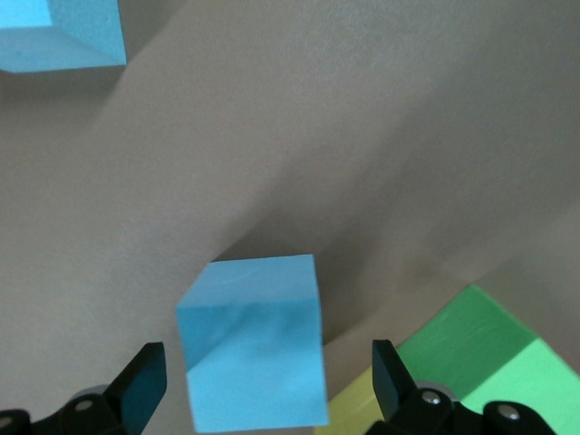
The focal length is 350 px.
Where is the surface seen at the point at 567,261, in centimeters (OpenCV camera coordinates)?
(15.7, 2.4, 19.8)

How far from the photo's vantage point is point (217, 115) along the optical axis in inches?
7.29

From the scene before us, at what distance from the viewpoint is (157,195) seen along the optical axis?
194mm

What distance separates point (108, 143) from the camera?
0.188 m

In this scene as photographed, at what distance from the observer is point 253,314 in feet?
0.460

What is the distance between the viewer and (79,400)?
0.340 feet

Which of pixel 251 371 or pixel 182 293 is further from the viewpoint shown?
pixel 182 293

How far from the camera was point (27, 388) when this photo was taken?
0.219 meters

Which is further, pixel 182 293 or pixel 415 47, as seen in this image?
pixel 182 293

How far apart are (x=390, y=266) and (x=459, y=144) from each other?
0.250 ft

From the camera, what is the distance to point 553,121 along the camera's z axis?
18.3cm

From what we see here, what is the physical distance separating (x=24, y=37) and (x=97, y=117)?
0.054 metres

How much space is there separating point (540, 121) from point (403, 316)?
0.423ft

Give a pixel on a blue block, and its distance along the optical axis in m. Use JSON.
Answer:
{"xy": [256, 344], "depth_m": 0.142}

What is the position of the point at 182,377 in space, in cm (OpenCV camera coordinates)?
(-6.8, 9.8, 21.6)

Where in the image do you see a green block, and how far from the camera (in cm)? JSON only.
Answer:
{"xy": [476, 354], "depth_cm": 16.2}

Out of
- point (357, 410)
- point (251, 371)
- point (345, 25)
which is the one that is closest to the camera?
point (251, 371)

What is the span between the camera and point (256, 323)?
0.141 metres
